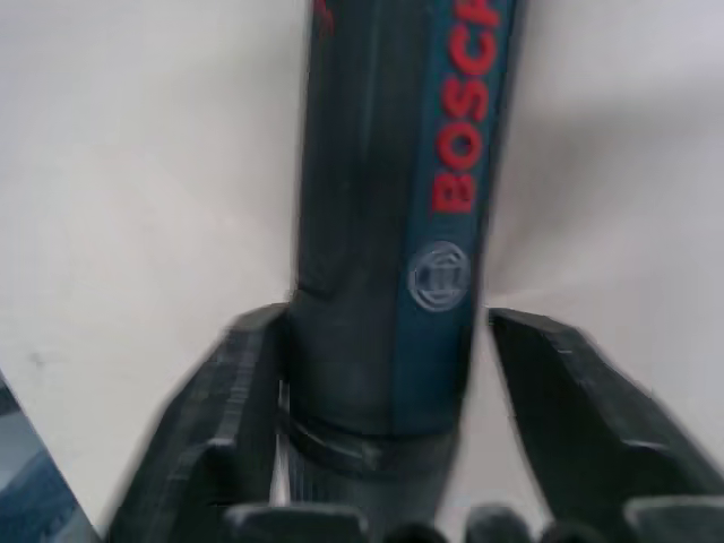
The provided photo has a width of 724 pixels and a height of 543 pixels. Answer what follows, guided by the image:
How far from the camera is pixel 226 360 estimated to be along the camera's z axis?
0.235 feet

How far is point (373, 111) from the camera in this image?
60 mm

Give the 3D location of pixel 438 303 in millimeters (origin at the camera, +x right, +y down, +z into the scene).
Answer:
(12, 5, 69)

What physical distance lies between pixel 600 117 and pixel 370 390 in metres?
0.068

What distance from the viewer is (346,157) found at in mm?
64

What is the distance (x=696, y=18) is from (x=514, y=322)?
65 mm

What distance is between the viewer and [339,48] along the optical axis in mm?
62

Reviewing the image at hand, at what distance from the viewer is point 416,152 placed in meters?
0.061

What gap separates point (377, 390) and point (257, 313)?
0.030m

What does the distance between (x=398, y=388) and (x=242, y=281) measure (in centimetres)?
5.0

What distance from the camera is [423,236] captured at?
0.212ft

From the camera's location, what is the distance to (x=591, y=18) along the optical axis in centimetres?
8.0

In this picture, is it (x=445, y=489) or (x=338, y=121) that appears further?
(x=445, y=489)

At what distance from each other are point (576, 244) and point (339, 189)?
56 millimetres

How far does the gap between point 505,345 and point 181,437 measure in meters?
0.060

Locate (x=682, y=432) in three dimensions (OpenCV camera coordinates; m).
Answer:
(0.044, 0.022, 0.059)

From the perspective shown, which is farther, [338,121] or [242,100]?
[242,100]

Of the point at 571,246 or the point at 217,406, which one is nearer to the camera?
the point at 217,406

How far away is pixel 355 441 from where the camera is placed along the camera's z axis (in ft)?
0.243

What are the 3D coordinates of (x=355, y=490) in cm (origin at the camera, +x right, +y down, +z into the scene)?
(-0.1, 3.9, 7.8)

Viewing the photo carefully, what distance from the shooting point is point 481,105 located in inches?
2.42
